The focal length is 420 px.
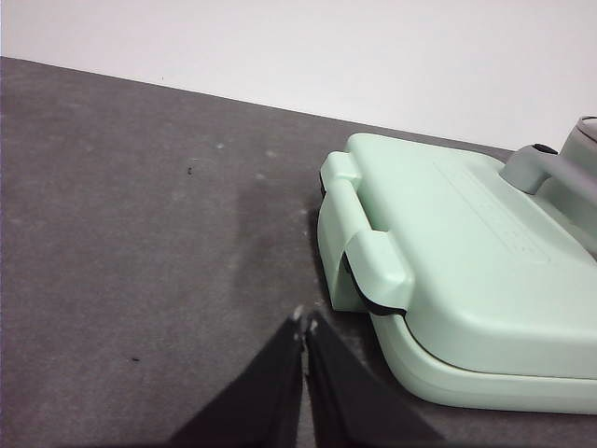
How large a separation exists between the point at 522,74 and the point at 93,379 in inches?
30.35

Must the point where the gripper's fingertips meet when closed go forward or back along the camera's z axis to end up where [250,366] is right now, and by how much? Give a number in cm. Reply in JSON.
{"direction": "back", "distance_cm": 3.5}

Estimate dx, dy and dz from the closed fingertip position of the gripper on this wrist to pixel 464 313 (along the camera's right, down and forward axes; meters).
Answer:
(0.075, 0.013, 0.081)

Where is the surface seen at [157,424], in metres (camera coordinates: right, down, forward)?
(-0.075, 0.101, 0.214)

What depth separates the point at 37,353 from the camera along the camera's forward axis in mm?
232

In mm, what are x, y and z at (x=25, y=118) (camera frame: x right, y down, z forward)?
(-304, -116, 463)

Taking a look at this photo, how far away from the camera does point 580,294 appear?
238mm

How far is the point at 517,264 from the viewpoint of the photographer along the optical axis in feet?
0.820

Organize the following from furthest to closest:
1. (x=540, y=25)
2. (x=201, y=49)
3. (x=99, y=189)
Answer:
(x=540, y=25) > (x=201, y=49) > (x=99, y=189)

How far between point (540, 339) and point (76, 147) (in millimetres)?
432

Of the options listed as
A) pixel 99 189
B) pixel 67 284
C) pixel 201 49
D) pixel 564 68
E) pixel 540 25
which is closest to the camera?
pixel 67 284

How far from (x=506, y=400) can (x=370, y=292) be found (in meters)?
0.091

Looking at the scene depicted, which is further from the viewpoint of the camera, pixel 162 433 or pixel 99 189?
pixel 99 189

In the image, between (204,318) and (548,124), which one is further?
(548,124)

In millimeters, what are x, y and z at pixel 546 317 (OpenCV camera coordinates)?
(120, 47, 213)

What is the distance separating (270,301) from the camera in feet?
1.004

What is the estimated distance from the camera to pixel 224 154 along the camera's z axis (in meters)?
0.498

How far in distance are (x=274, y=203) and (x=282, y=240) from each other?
0.064 meters

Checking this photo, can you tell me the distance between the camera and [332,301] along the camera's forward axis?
308 mm

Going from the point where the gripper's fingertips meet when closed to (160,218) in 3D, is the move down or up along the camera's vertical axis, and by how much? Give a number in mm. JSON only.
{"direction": "up", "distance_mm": 34}

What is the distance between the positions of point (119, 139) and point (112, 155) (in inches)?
1.58

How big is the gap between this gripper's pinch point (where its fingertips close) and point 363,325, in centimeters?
19.2

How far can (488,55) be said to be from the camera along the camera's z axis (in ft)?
2.295

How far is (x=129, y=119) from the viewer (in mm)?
519

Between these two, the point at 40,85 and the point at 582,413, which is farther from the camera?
the point at 40,85

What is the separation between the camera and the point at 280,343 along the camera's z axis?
0.323ft

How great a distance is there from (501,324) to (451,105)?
2.023 ft
